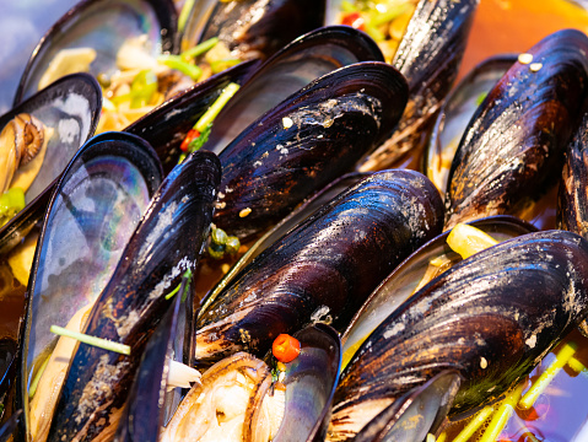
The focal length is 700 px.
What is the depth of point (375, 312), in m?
0.159
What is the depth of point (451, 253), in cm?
16.4
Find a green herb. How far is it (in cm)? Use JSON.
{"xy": [92, 340], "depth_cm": 13.1}
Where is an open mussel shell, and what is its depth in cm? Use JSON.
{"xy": [322, 264], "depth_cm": 15.5}
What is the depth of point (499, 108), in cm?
18.5
